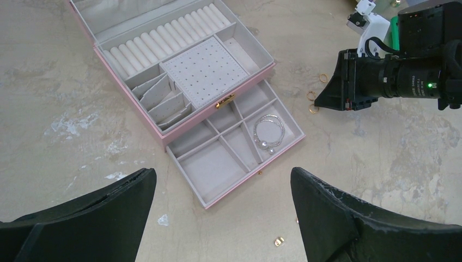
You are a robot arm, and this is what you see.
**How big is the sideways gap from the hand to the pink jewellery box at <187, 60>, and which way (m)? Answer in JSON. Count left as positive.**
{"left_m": 0.067}

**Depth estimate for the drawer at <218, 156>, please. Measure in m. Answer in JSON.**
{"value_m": 0.400}

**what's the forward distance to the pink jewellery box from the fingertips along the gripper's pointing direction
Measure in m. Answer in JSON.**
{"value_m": 0.253}

